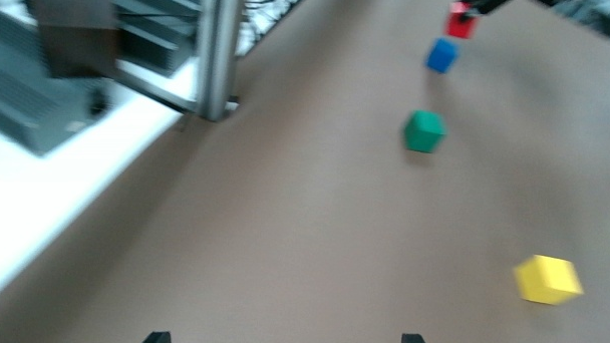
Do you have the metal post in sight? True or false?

True.

